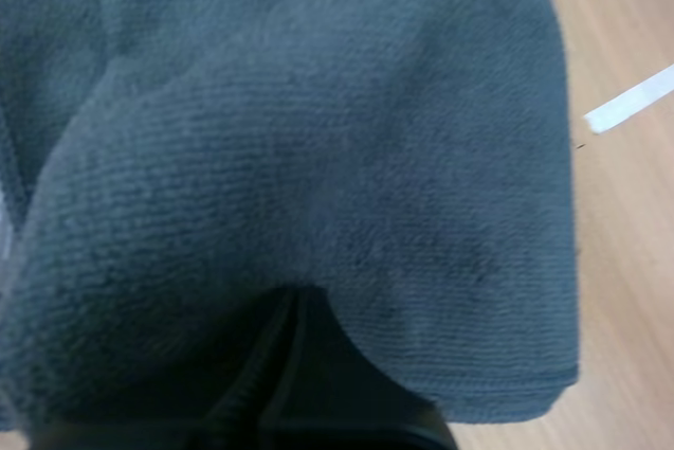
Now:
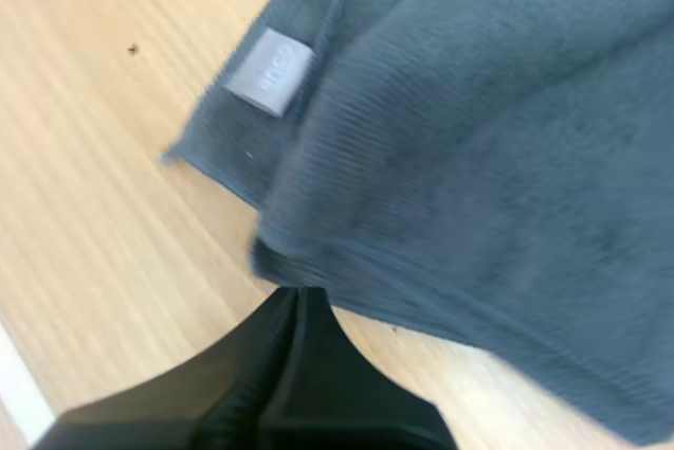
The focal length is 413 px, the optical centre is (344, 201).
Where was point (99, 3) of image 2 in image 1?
out of view
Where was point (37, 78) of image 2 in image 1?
out of view
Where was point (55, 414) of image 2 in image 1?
out of view
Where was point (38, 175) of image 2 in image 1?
out of view
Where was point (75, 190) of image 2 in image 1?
out of view
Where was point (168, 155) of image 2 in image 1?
out of view
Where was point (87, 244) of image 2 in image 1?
out of view
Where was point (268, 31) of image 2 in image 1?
out of view
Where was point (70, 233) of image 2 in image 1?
out of view
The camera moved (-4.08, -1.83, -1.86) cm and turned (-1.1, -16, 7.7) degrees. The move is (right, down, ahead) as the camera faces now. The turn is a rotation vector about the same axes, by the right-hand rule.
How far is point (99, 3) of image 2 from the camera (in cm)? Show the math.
Same point in image 1: out of view, so can't triangulate
Depth by eye: about 17.3 cm
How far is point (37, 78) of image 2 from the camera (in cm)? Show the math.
Same point in image 1: out of view, so can't triangulate
Depth by eye: about 16.7 cm
